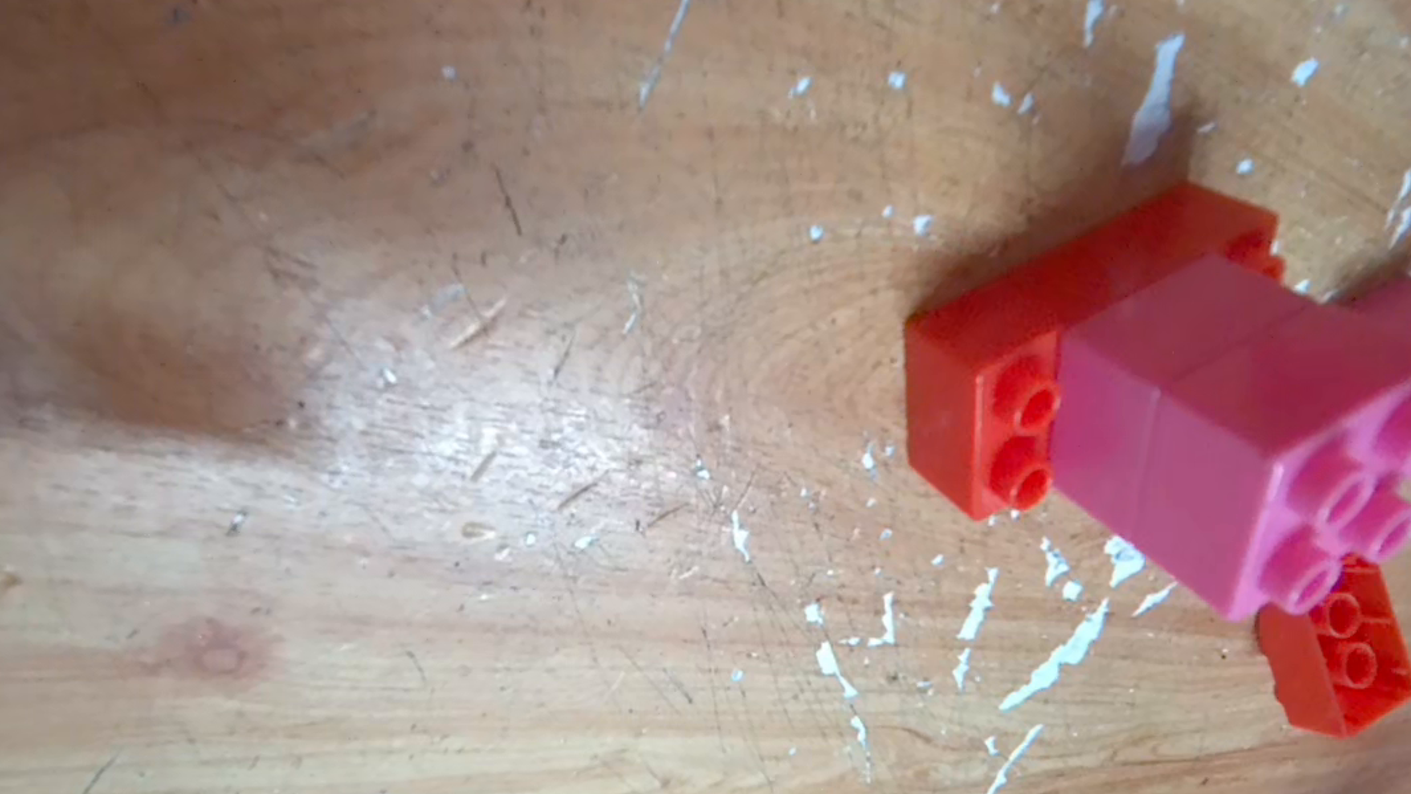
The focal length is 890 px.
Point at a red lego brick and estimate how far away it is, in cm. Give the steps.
Position in the image: (1341, 667)
Endpoints: (1273, 672), (1399, 631)
Size in pixels = √((1399 - 1273)² + (672 - 631)²) = 133 px
Real size ≈ 3.9 cm
Distance from the camera = focal length × real size / size in pixels = 890 × 3.9 / 133 = 26.1 cm
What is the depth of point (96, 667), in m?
0.123
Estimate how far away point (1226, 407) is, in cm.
12.3
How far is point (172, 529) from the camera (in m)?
0.117
